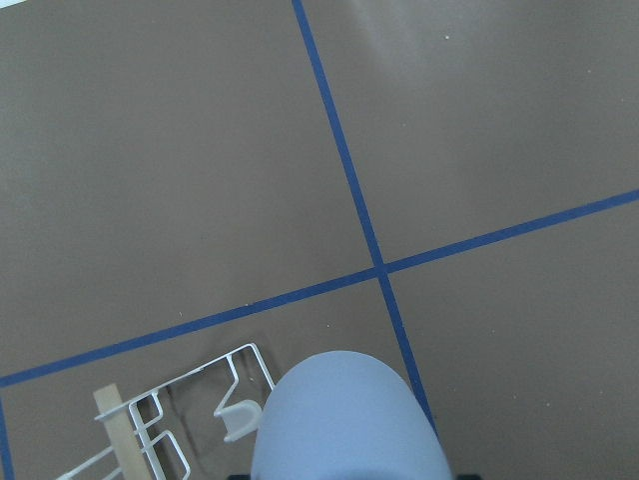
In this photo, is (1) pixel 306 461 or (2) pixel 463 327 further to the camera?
(2) pixel 463 327

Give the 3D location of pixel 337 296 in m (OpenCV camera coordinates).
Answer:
(0.018, 0.054, 0.458)

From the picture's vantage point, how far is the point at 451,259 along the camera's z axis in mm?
458

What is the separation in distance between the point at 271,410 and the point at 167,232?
13.61 inches

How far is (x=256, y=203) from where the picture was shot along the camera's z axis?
18.72 inches

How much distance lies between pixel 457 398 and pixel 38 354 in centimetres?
41.6

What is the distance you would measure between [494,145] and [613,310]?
196mm

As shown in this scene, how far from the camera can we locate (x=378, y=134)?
47.9 cm

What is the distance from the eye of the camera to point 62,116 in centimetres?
50.0

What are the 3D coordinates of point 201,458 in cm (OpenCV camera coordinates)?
(-11.3, 20.6, 44.1)

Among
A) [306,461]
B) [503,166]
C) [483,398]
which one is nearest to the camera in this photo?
[306,461]

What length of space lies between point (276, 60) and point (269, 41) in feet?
0.077

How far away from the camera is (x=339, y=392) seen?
15.8cm

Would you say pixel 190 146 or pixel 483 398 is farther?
pixel 190 146

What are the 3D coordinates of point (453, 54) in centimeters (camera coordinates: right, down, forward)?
(14.1, -19.7, 48.7)

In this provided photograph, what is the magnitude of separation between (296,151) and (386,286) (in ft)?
0.547

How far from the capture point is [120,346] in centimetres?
46.2

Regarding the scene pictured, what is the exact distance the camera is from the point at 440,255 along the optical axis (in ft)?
1.506

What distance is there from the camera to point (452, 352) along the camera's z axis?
1.461 ft

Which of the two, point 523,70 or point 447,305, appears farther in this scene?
point 523,70

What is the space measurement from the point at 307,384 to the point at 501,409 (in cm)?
34.0

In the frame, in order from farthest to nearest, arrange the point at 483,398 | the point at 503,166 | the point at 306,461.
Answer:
the point at 503,166
the point at 483,398
the point at 306,461

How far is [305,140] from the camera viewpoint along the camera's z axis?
1.582ft
